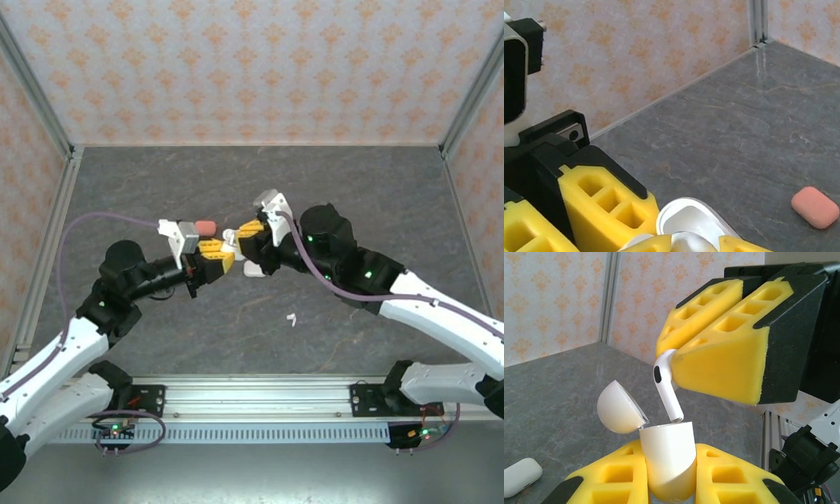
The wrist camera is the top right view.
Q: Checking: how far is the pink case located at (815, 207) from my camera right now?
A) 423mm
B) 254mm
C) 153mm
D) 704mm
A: A)
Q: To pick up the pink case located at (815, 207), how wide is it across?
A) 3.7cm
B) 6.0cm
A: B)
